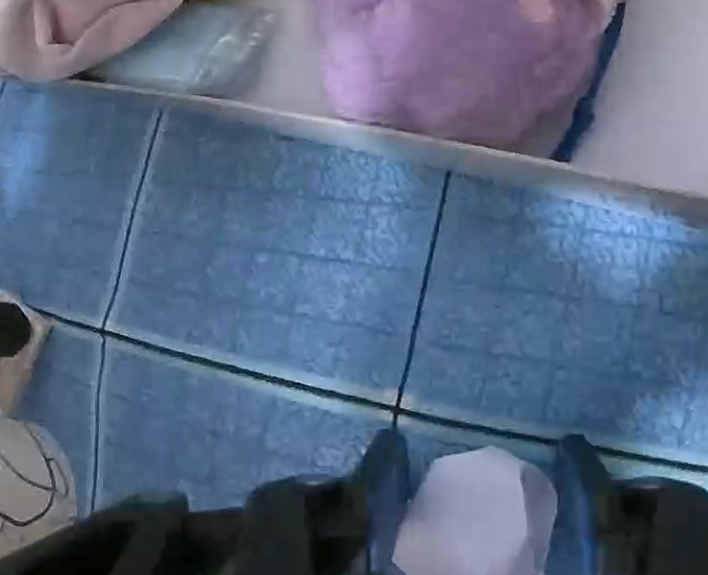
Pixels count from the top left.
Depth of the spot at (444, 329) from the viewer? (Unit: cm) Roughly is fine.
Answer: 18
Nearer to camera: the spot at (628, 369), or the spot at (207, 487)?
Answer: spot at (628, 369)
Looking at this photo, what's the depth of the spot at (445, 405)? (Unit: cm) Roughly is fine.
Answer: 18
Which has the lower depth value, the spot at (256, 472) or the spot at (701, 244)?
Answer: spot at (701, 244)
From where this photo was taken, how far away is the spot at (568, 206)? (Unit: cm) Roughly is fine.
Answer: 17
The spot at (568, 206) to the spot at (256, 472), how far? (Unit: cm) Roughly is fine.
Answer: 11
